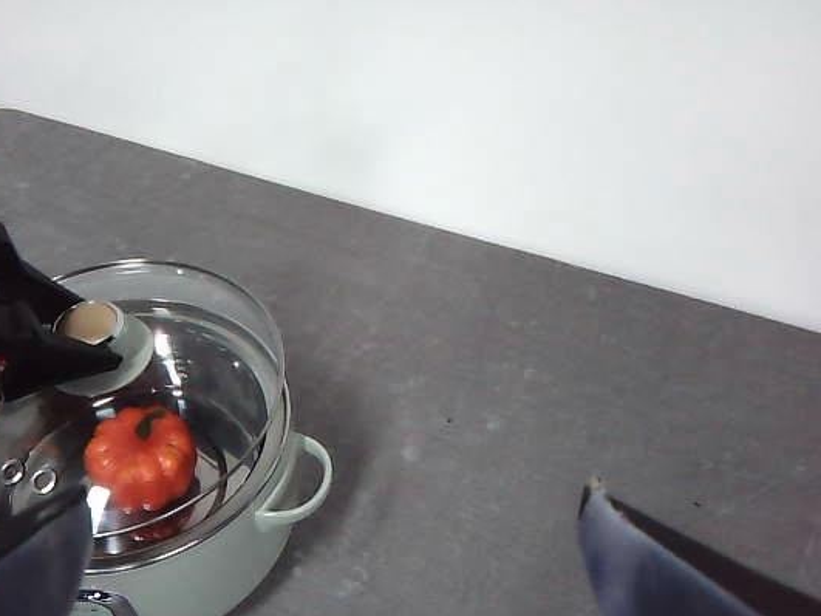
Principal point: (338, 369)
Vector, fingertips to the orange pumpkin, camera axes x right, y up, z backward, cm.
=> (-14.2, -3.8, -36.4)
